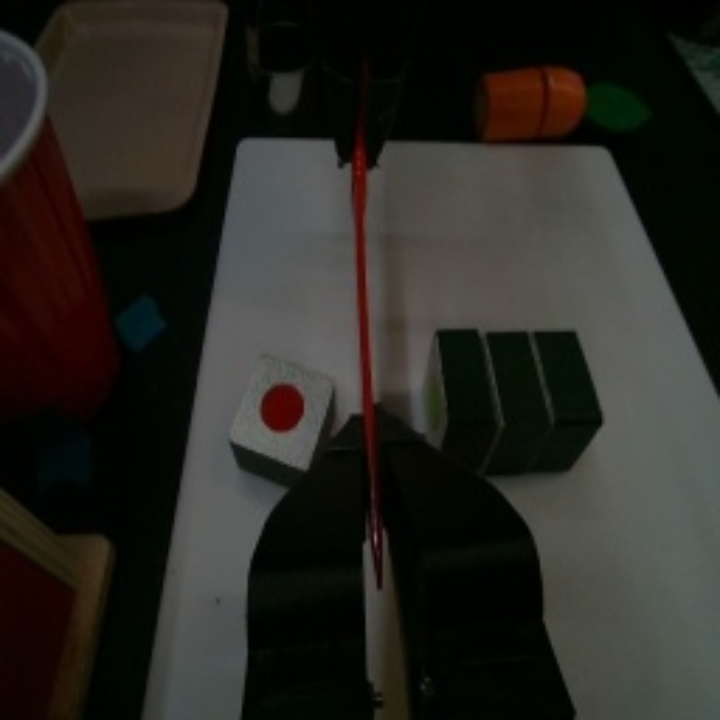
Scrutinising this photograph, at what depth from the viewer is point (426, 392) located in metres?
0.209

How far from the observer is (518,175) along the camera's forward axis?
304mm

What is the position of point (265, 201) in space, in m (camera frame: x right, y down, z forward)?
(-0.063, -0.078, 0.283)

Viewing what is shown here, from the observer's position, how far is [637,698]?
0.509 feet

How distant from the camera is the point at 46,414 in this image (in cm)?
18.4

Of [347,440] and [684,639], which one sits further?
[684,639]

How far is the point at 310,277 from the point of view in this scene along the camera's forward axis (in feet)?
0.826

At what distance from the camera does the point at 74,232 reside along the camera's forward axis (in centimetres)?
16.7

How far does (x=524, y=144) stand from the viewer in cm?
32.3

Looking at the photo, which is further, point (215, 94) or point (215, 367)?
point (215, 94)

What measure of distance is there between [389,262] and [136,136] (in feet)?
0.669

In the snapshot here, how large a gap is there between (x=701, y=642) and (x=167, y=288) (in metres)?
0.278

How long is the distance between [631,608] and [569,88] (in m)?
0.261

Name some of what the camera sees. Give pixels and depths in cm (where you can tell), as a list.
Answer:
- red knife (364, 296)
- board (634, 268): 26.2 cm

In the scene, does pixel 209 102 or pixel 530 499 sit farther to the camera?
pixel 209 102

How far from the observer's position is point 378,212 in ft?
0.921

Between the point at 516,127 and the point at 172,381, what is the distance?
262mm

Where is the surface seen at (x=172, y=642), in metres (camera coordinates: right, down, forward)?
(-0.071, 0.079, 0.160)
